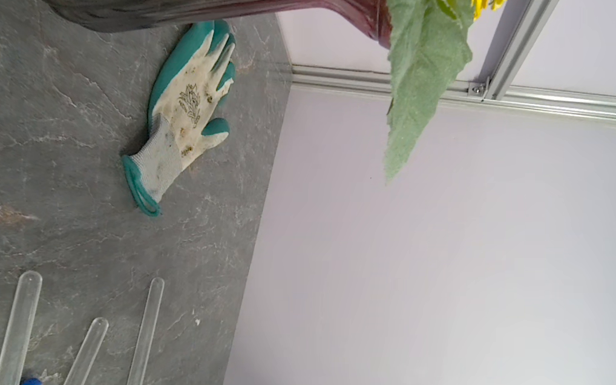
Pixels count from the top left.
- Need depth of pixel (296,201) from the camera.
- 81 centimetres.
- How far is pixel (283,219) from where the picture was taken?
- 80 centimetres.
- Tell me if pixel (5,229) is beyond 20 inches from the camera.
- No.
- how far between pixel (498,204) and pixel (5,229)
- 76 centimetres.
